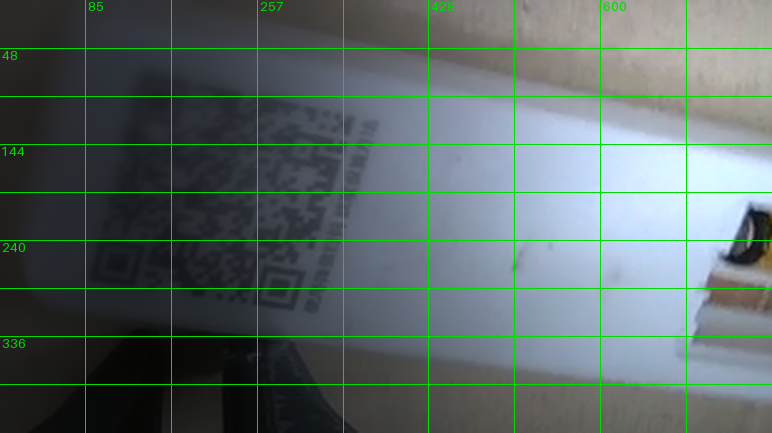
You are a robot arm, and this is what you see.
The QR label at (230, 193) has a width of 3 centimetres.
